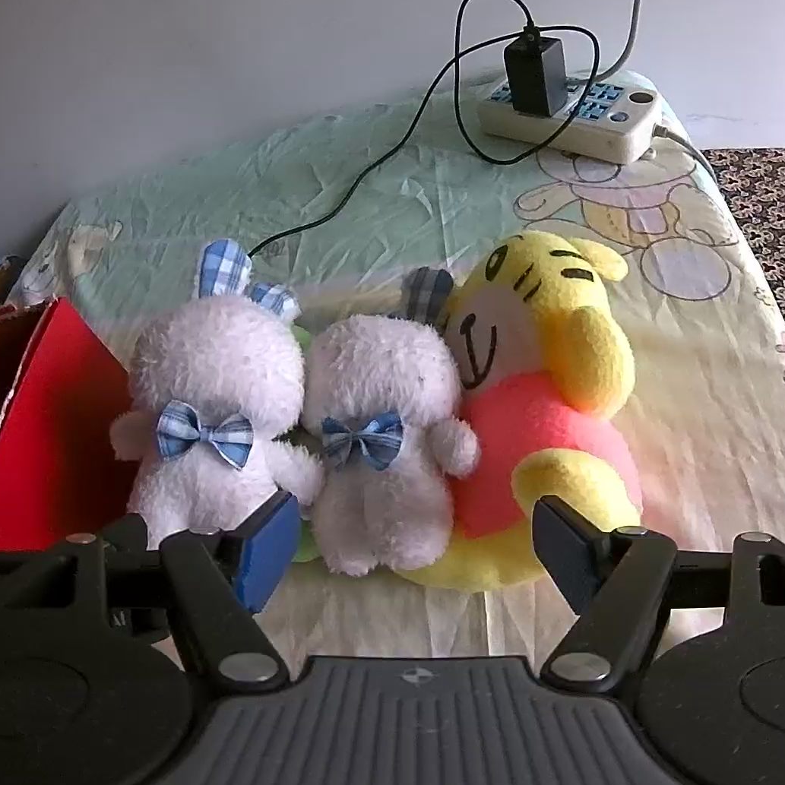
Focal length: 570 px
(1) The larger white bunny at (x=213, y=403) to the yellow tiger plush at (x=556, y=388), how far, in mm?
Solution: ~140 millimetres
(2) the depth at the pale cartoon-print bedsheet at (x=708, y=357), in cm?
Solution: ~31.1 centimetres
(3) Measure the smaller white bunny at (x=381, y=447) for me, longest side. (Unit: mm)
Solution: ~108 millimetres
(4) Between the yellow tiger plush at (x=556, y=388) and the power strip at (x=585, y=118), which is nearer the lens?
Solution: the yellow tiger plush
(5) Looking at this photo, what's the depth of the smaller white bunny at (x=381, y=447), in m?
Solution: ~0.232 metres
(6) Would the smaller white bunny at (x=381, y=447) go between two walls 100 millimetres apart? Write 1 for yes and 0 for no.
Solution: 1
